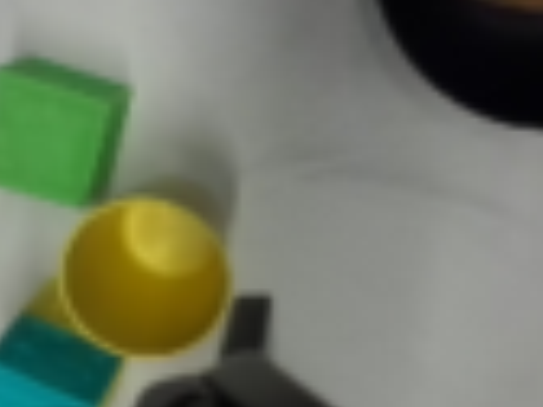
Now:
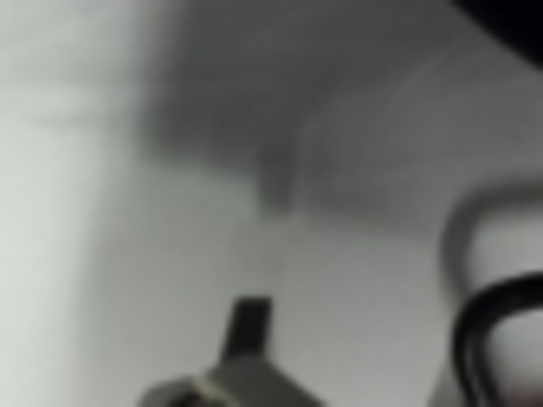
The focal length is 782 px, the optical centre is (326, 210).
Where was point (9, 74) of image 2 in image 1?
[285, 159]
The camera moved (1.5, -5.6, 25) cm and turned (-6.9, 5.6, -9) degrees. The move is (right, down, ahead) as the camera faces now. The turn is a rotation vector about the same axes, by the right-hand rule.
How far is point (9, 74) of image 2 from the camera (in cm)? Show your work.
Same point in image 1: (285, 159)
Lens distortion: small
Corrected for the turn = (285, 159) rotated by (6.9, -5.6, 9) degrees = (223, 50)
Parallax in x = 223 - 9 = 214 px
Pixels from centre = 223 - 326 = -103 px
Depth = (focal length · move right - pixels from centre · move ahead) / parallax = (782 · 1.5 - (-103) · 25) / 214 = (1173 - (-2575)) / 214 = 3748 / 214 = 17.5 cm
